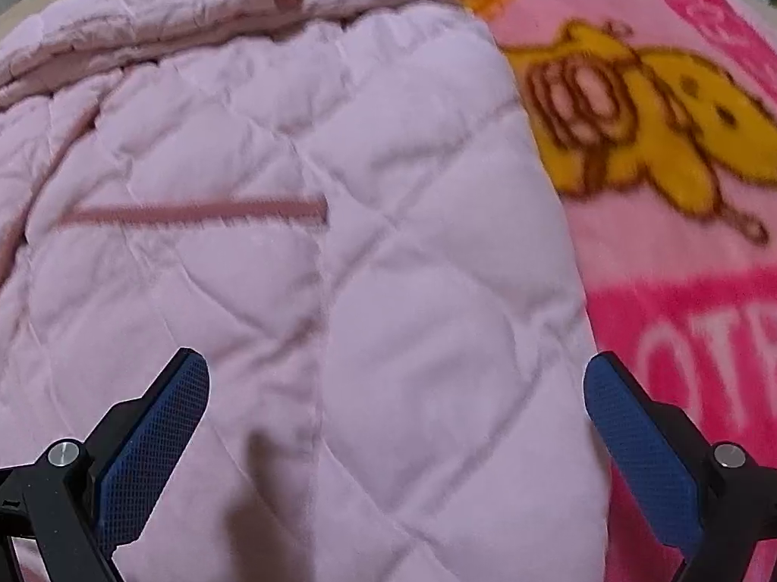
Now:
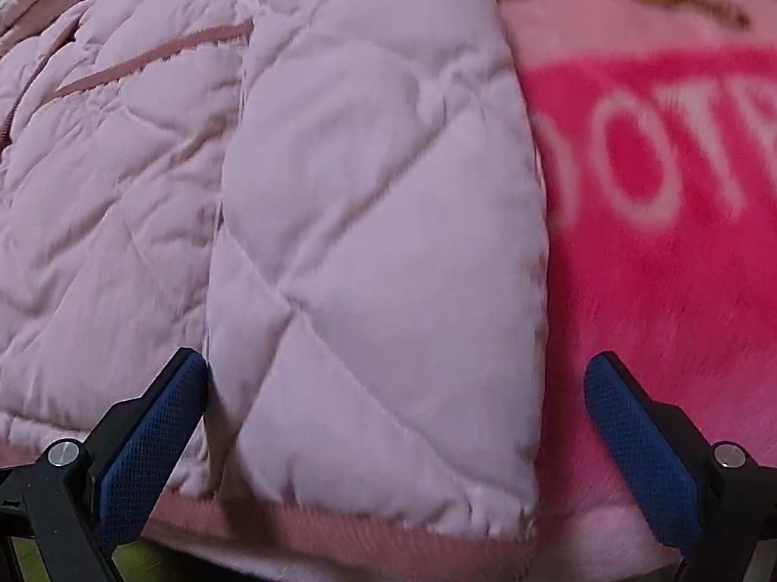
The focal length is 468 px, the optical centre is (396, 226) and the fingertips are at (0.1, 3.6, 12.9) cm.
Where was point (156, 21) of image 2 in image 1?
[207, 159]
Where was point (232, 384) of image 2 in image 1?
out of view
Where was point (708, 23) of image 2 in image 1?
[735, 238]
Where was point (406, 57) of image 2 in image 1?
[500, 296]
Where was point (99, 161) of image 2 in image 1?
[165, 336]
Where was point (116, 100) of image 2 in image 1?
[169, 254]
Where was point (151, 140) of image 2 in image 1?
[229, 331]
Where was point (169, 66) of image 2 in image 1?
[238, 238]
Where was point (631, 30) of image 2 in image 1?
[673, 250]
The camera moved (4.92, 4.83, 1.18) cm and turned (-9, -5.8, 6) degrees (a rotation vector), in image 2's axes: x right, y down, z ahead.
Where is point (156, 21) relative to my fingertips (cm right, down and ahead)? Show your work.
In image 1: (207, 159)
Lens distortion: too large to triangulate
Depth: about 20.2 cm
Right of the camera: about -12.4 cm
Down from the camera: about -10.6 cm
Offset = (right, down, depth) - fingertips = (-12.4, -10.6, 20.2) - (0.1, 3.6, 12.9) = (-12.5, -14.2, 7.3) cm
Would closing now pinch that exact spot? no
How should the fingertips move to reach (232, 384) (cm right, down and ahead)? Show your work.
In image 1: out of view, so can't triangulate
Depth: about 10.5 cm
Right of the camera: about -4.0 cm
Down from the camera: about 3.9 cm
Offset = (right, down, depth) - fingertips = (-4.0, 3.9, 10.5) - (0.1, 3.6, 12.9) = (-4.1, 0.3, -2.4) cm
Would closing now pinch that exact spot? maybe
